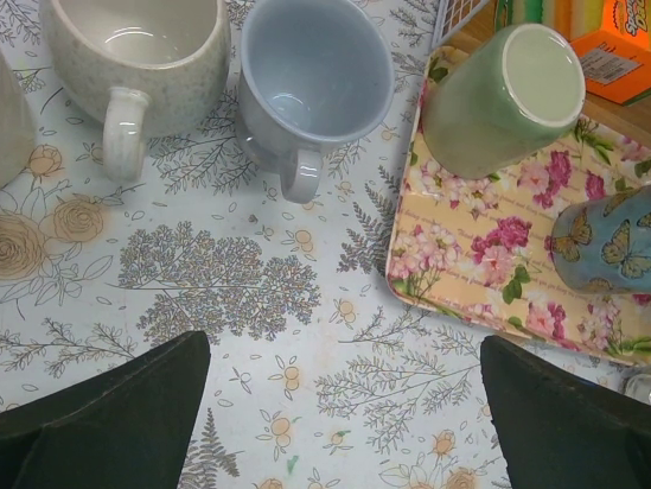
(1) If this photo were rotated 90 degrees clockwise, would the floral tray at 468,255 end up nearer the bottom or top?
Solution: bottom
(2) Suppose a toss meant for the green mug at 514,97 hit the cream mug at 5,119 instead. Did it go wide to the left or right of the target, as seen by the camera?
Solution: left
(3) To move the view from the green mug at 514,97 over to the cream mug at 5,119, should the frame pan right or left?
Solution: left
